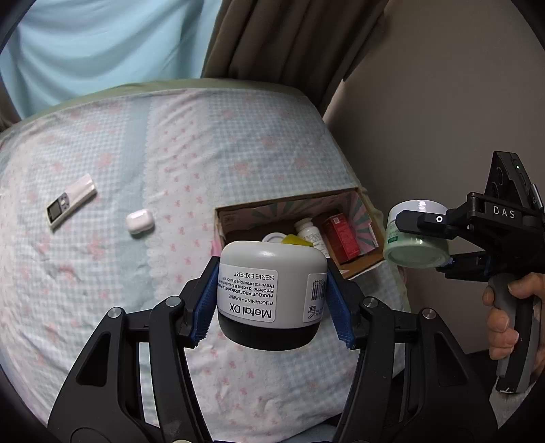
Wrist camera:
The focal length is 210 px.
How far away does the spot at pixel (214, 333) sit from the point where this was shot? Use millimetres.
318 millimetres.
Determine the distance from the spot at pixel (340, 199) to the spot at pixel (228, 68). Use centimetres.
65.3 centimetres.
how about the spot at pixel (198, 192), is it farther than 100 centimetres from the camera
No.
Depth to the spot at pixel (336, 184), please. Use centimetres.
56.6 centimetres.
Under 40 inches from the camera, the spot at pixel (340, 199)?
Yes.
